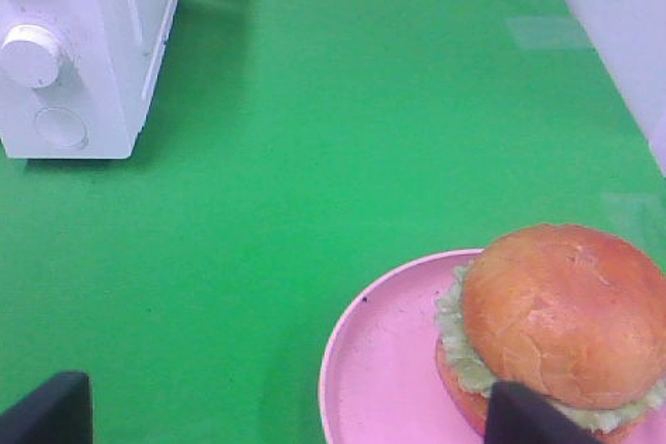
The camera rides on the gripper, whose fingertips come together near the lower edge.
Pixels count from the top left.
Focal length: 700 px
(1) What distance separates the microwave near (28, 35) from the camera, in mm?
Solution: Approximately 434 millimetres.
(2) Does aligning the hand with the round button near (59, 127) involve moving right? (yes/no)
Solution: no
(3) quick check: the burger left or right of the tool tip
Solution: The answer is right.
(4) is the microwave on the gripper's right side
(yes/no)
Solution: no
(5) What's the z-distance of the burger from the camera, in mm?
Solution: I'd say 319 millimetres.
(6) how much further forward from the gripper tips to the round button near (59, 127)
In mm, please.
Solution: 394 millimetres along the approach axis.
